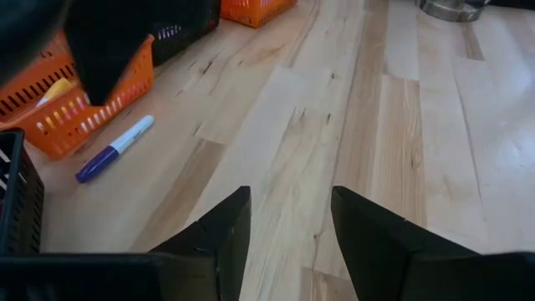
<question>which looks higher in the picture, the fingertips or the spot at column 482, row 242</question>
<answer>the fingertips</answer>
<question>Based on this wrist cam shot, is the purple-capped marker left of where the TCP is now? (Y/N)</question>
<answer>Y</answer>
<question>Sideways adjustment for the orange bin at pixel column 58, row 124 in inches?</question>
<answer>left: 7.2</answer>
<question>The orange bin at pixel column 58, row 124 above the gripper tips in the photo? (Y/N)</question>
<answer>Y</answer>
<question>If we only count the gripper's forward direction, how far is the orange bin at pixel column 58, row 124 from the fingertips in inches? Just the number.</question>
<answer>4.6</answer>
